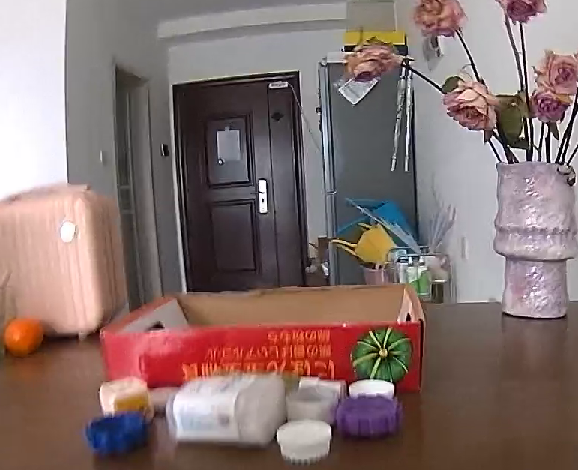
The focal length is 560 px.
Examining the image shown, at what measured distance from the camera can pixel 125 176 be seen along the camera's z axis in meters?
4.042

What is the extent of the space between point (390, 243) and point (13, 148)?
2148 millimetres

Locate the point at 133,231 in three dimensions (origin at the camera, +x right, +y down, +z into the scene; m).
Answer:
(-1.182, -0.063, 4.182)

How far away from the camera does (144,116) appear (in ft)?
14.260

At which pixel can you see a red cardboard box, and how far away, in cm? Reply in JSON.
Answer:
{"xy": [259, 354], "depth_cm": 51.0}

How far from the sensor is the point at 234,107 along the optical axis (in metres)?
4.968

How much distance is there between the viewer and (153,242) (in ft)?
14.214

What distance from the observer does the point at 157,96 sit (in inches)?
182.62

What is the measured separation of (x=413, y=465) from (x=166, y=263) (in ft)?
14.471

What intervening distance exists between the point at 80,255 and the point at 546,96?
69.8 cm

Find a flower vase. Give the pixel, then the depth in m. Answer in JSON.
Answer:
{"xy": [536, 249], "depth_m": 0.749}

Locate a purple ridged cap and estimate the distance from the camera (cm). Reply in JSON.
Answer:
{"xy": [369, 416], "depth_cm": 39.8}

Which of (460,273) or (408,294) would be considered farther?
(460,273)

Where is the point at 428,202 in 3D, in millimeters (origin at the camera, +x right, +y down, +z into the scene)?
(721, -184, 2874)

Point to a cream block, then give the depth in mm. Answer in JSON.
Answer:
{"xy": [125, 397], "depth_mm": 456}

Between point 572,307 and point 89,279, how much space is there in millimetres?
768

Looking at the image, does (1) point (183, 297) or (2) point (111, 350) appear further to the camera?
(1) point (183, 297)

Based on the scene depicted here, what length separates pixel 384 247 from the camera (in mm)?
2827

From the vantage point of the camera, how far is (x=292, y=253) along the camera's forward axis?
5001mm

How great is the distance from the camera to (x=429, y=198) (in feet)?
9.232

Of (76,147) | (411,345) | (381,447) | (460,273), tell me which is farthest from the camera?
(76,147)

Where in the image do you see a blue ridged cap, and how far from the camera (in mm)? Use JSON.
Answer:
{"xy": [118, 433], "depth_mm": 400}

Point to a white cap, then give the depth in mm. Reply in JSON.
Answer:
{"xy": [305, 441], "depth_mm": 375}
